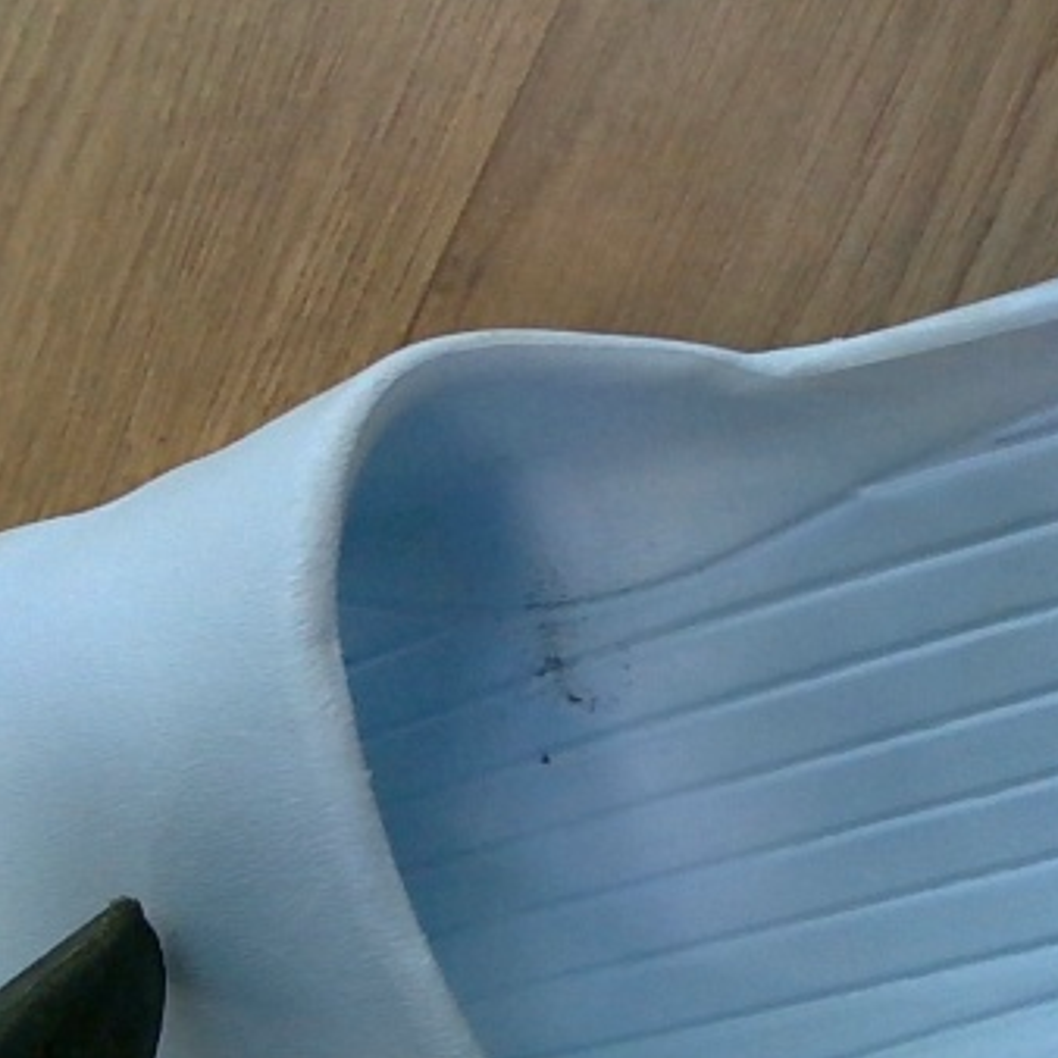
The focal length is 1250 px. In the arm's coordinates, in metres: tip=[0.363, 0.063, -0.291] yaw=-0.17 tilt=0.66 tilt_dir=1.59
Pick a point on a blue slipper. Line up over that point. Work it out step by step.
Blue slipper: pixel (796, 759)
Where the gripper would land: (664, 910)
Error right in the picture ≈ 0.014 m
Error up in the picture ≈ 0.017 m
Picture right, in the arm's axes = (cos(yaw), sin(yaw)) = (cos(-0.17), sin(-0.17)) = (0.986, -0.169)
Picture up, in the arm's axes = (-sin(yaw), cos(yaw)) = (0.169, 0.986)
Move = error right × picture right + error up × picture up = 0.014 × (0.986, -0.169) + 0.017 × (0.169, 0.986) = (0.017, 0.014) m
New position = tip + move = (0.363, 0.063) + (0.017, 0.014) = (0.380, 0.077) m
Length of the move = √(0.017² + 0.014²) = 0.022 m
Lined up before moving (within 0.02 m)? 0.022 ≥ 0.02, so no
